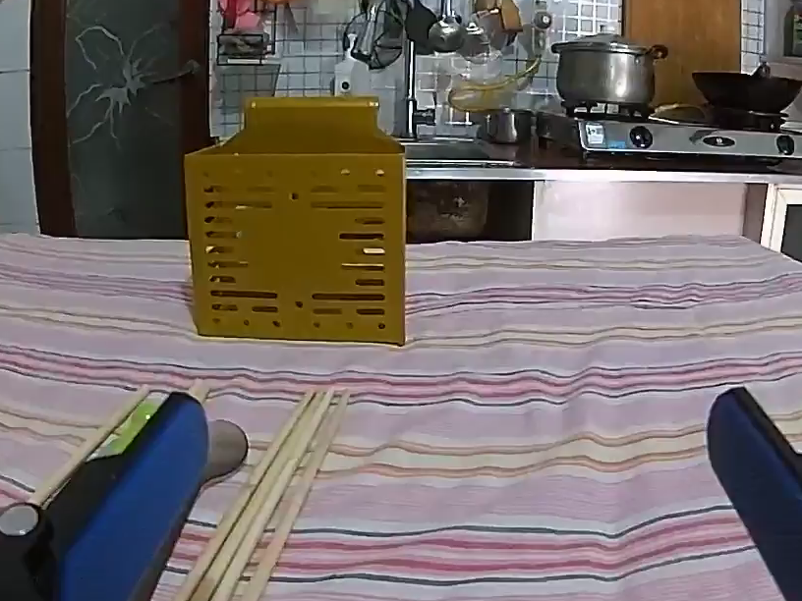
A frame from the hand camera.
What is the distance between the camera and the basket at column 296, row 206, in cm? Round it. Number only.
39
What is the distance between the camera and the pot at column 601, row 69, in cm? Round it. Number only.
135
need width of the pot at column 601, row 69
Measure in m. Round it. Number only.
0.23
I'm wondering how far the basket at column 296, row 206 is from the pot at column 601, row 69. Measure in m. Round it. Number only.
1.11
